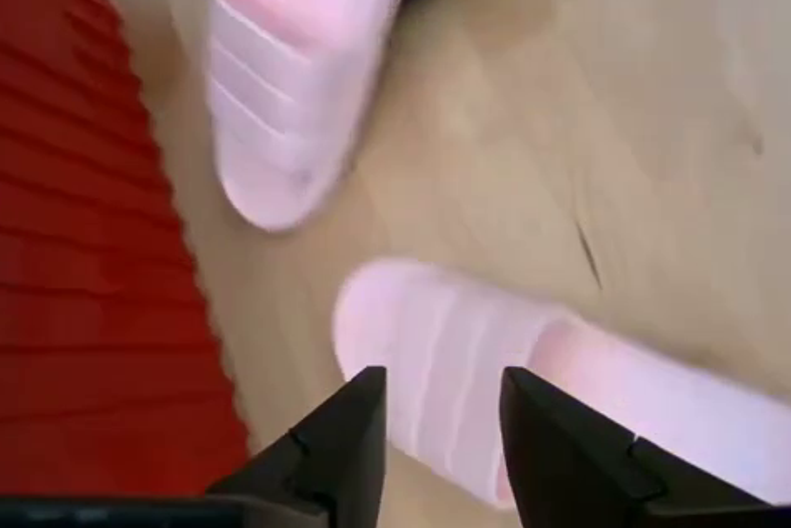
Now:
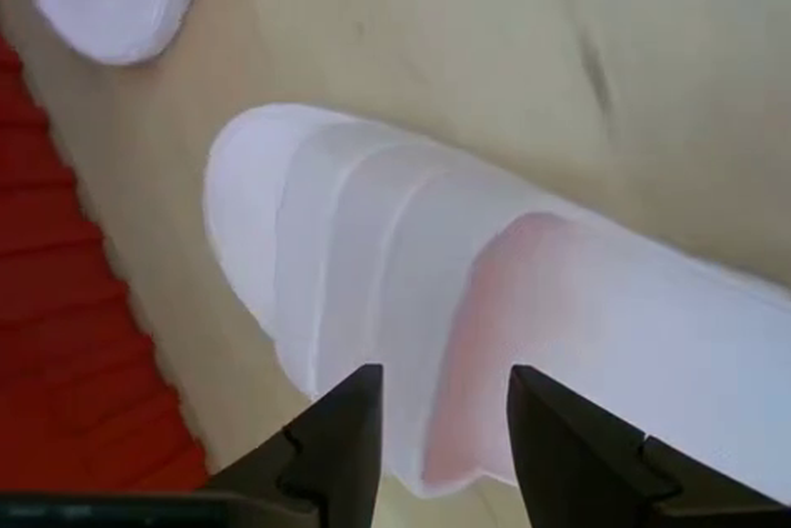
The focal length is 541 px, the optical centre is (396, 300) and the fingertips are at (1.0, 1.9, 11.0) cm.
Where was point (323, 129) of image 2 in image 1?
[426, 272]
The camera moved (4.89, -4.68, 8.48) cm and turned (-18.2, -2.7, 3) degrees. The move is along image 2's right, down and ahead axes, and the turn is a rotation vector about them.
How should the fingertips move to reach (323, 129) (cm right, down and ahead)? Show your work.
Match in image 1: (426, 272)
Lens distortion: small
Corrected for the turn = (426, 272) rotated by (18.2, 2.7, -3) degrees = (449, 88)
Parallax in x = 449 − 323 = 126 px
Pixels from centre = 449 − 396 = 53 px
Depth = (focal length × move right − pixels from centre × move ahead) / parallax = (541 × 4.89 − 53 × 8.48) / 126 = (2645.49 − 449.44) / 126 = 2196.05 / 126 = 17.4 cm
Right of the camera = (x − centre x) × depth / focal length = (323 − 396) × 17.4 / 541 = -2.3 cm
Down from the camera = (y − centre y) × depth / focal length = (129 − 300) × 17.4 / 541 = -5.5 cm
From the fingertips = (right, down, depth) − fingertips = (-2.3, -5.5, 17.4) − (1.0, 1.9, 11.0) = (-3.3, -7.4, 6.4) cm
Would closing now pinch that exact spot? no
